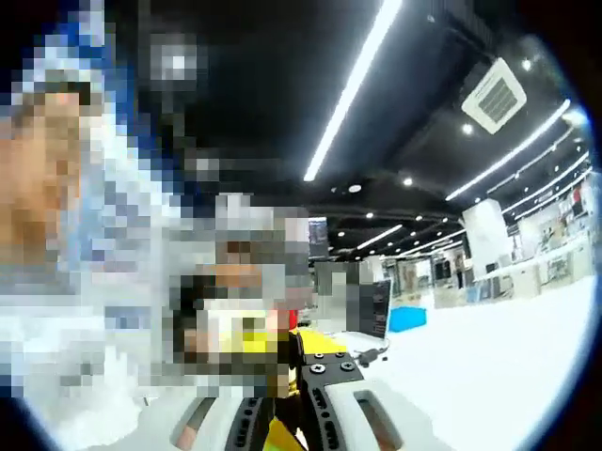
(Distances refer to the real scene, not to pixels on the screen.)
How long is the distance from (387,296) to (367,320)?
0.159 m

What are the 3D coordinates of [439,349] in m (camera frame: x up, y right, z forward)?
(-0.366, 0.472, 0.421)

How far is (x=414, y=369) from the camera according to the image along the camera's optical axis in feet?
1.188

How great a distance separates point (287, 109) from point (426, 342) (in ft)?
8.524

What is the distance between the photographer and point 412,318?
2.654 ft

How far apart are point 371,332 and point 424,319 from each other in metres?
0.385

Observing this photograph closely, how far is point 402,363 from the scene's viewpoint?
0.431 metres

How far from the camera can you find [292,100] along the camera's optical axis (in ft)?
6.507

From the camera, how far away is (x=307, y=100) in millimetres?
1986

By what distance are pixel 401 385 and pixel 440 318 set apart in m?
0.761

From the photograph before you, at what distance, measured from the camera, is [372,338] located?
2.159 ft

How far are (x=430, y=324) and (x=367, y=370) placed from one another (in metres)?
0.570

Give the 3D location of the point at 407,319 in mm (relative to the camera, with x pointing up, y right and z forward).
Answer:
(-426, 586, 812)

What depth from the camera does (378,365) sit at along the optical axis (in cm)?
46.4

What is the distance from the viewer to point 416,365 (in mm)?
381

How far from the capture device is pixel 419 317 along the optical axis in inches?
31.76

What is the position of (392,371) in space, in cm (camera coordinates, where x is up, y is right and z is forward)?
(-37.0, 27.4, 39.3)
